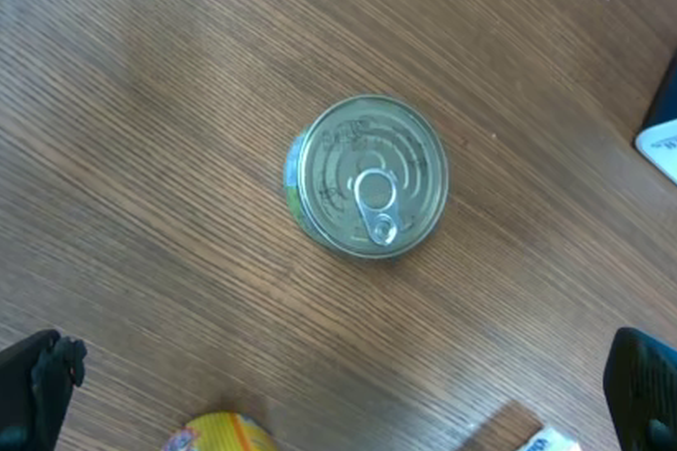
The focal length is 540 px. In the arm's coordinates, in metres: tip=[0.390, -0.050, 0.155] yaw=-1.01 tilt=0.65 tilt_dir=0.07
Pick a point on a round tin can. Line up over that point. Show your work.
Round tin can: pixel (366, 168)
Spot straight below the gripper: (215, 276)
Gap right in the picture ≈ 0.064 m
Gap up in the picture ≈ 0.051 m
Picture right, in the arm's axes = (cos(yaw), sin(yaw)) = (cos(-1.01), sin(-1.01)) = (0.532, -0.847)
Picture up, in the arm's axes = (-sin(yaw), cos(yaw)) = (0.847, 0.532)
Move = gap right × picture right + gap up × picture up = 0.064 × (0.532, -0.847) + 0.051 × (0.847, 0.532) = (0.077, -0.027) m
Target = tip + move = (0.390, -0.050) + (0.077, -0.027) = (0.467, -0.077) m
Distance to move = √(0.077² + (-0.027)²) = 0.082 m
Lined up to begin with (within 0.02 m)? 0.082 ≥ 0.02, so no
